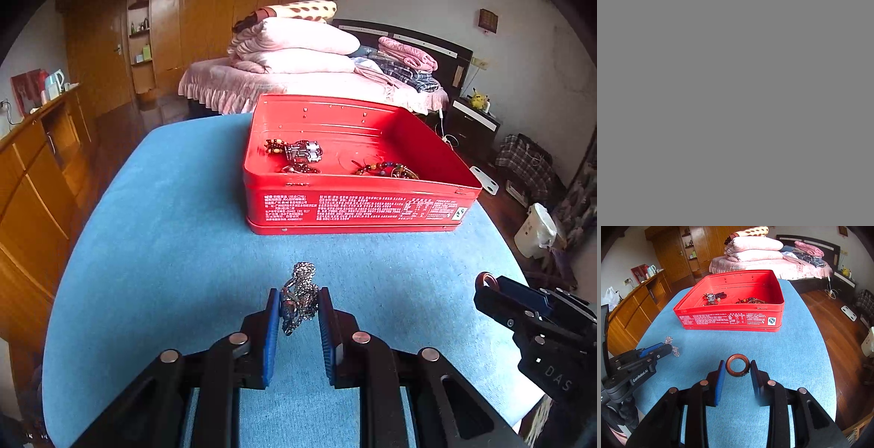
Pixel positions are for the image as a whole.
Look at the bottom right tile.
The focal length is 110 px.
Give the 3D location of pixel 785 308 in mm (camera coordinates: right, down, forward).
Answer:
(127, -80, 254)

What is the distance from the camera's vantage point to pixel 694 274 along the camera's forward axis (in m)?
2.756

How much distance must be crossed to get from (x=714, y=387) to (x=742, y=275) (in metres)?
0.367

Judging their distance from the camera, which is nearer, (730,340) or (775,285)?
(730,340)

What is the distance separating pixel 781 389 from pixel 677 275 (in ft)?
13.599

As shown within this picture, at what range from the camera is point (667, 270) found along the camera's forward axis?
246.3 cm

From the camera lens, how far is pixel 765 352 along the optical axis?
0.597 feet

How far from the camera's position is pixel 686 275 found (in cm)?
294.0

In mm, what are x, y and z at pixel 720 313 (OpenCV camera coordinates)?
(-33, -47, 195)

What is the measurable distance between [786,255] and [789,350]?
151.7 centimetres

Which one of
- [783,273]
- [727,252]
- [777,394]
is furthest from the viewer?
[727,252]

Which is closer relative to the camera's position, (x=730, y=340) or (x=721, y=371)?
(x=721, y=371)

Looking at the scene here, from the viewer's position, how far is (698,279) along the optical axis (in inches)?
104.33

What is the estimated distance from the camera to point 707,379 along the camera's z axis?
0.269 ft

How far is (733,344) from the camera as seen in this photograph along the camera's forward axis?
0.205 m

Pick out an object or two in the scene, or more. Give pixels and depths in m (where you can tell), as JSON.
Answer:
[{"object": "brown ring", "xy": [738, 365]}, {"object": "tin", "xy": [730, 320], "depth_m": 0.204}]

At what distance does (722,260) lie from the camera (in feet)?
4.007

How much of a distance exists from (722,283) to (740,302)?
148 mm
